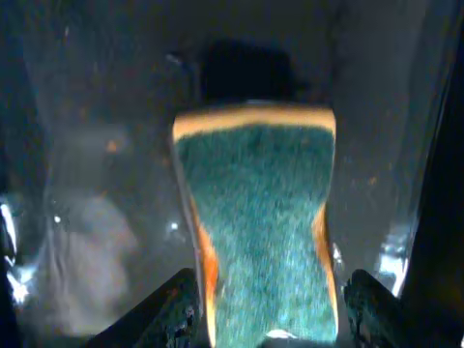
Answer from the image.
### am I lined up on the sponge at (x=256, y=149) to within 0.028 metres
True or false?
false

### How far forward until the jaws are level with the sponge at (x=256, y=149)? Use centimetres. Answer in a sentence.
Depth-wise, along the approach, the sponge at (x=256, y=149) lies in front of the fingers by 1.6 centimetres.

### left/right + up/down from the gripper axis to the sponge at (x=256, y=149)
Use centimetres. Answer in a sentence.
To line the gripper up with the sponge at (x=256, y=149) in its own frame, it should move 0.4 centimetres to the left and 3.8 centimetres up.

